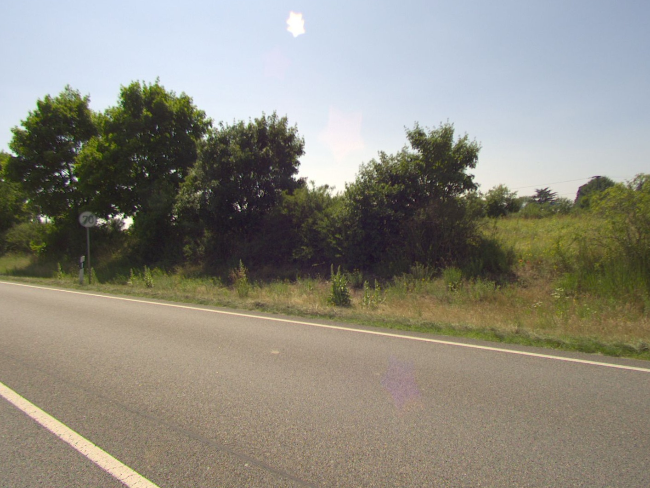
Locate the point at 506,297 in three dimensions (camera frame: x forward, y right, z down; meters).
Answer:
(10.56, 4.16, 1.18)

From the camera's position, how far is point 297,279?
15.0 m

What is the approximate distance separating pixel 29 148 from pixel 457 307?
27.9 metres

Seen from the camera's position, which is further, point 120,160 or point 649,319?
point 120,160

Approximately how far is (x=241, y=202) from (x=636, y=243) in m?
14.7

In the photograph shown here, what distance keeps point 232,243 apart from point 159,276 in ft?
10.6

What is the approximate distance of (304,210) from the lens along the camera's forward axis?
53.9 ft

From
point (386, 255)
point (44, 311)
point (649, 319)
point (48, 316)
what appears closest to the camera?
point (649, 319)

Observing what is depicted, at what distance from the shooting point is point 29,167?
26.8m

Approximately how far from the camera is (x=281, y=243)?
17049 millimetres

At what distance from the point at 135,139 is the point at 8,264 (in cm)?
1491

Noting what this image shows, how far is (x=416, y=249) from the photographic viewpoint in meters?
13.5

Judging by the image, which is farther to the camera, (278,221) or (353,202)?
(278,221)

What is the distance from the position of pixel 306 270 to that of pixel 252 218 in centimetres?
363

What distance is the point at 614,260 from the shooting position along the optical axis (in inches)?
399

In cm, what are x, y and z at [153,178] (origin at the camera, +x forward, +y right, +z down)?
(2269, -855, -318)

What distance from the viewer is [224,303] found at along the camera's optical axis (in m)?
10.8

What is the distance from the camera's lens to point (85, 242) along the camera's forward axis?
26.9 meters

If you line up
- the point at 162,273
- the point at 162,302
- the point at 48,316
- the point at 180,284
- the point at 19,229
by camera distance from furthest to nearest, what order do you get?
the point at 19,229, the point at 162,273, the point at 180,284, the point at 162,302, the point at 48,316

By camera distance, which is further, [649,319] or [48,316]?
[48,316]

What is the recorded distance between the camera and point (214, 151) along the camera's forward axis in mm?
19148

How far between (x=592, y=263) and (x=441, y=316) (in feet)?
13.6

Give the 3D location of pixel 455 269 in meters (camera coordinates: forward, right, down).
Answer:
(12.31, 3.47, 0.67)
